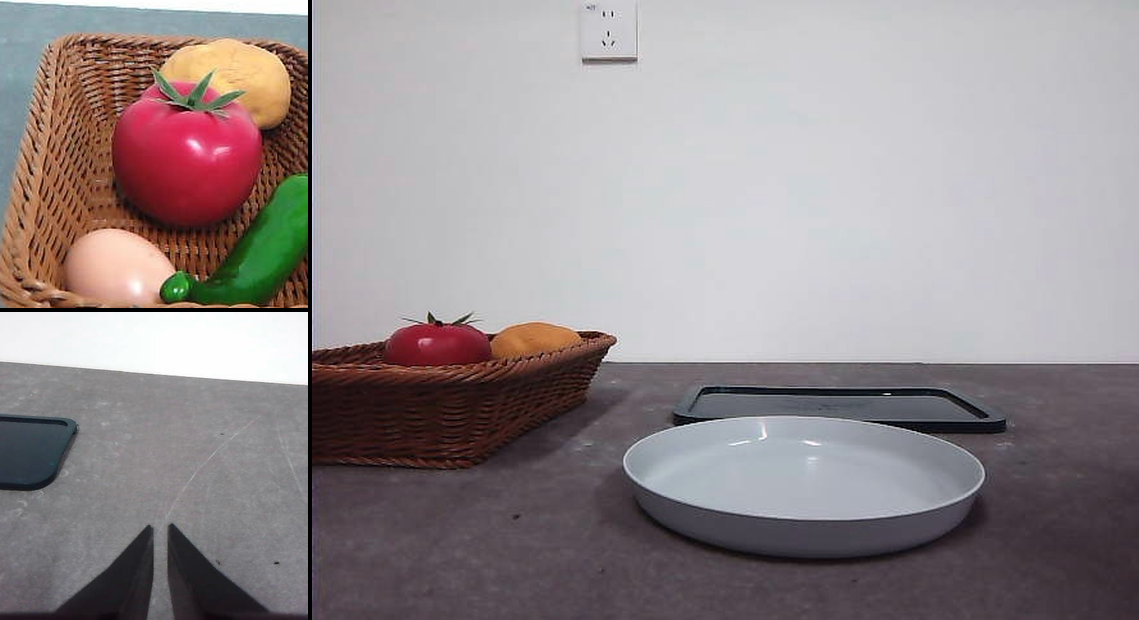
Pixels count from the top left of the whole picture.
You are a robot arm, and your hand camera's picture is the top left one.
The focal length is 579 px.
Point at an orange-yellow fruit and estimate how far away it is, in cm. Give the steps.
Location: (237, 77)
Edge pixels: (184, 47), (289, 102)
Span in the image = √((289 - 184)² + (102 - 47)²) = 119 px
True span ≈ 8.1 cm
Depth = focal length · true span / span in the image = 579 · 8.1 / 119 = 39.4 cm
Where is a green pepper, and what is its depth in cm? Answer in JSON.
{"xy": [262, 246], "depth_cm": 27.8}
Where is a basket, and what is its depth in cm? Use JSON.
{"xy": [43, 162], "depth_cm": 28.5}
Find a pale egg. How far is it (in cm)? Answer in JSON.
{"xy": [118, 267], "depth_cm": 24.1}
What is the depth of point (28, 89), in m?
0.500
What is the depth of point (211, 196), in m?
0.300
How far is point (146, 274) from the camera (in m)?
0.239
